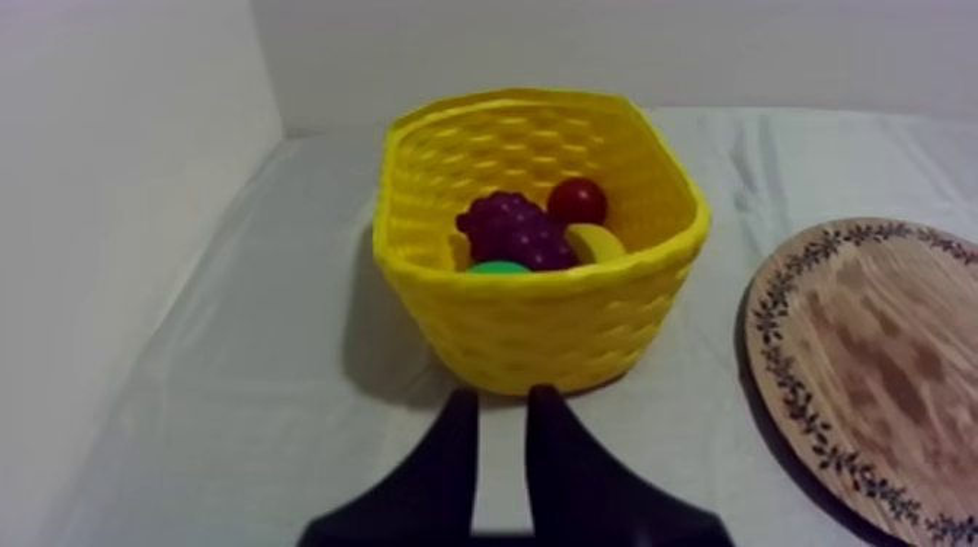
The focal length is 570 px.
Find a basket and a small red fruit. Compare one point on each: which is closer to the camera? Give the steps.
Basket: at (539, 328), depth ≈ 29.6 cm
Small red fruit: at (578, 198), depth ≈ 44.9 cm
Comparison: 29.6 < 44.9
Answer: basket
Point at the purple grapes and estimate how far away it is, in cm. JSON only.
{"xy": [511, 230], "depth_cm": 38.1}
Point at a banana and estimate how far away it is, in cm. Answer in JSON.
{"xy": [597, 243], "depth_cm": 41.0}
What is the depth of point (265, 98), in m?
0.67
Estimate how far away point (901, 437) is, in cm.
27.2
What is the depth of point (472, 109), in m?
0.45
